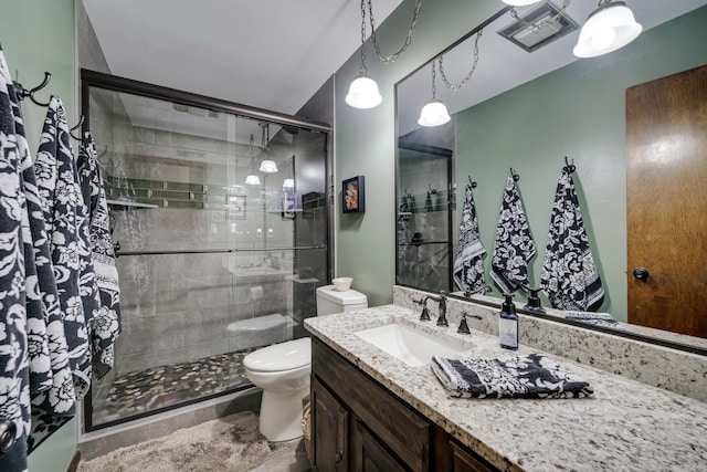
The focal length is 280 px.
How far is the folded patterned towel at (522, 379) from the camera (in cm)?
69.7
